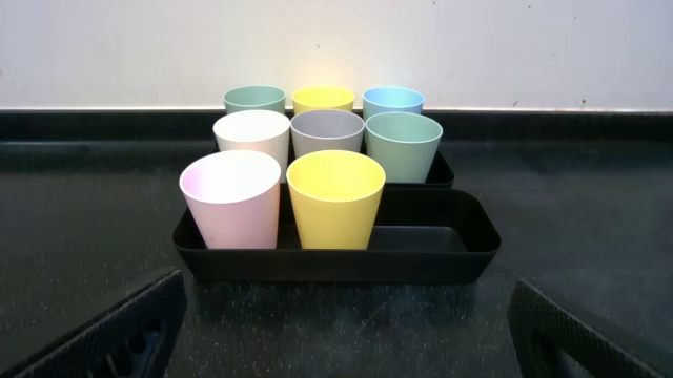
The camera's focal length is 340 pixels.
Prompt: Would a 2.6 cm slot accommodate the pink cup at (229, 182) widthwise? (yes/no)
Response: No

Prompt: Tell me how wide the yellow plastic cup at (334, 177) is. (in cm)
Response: 6.3 cm

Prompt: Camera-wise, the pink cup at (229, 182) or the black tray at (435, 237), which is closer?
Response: The pink cup

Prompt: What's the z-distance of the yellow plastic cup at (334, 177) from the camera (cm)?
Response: 29.0 cm

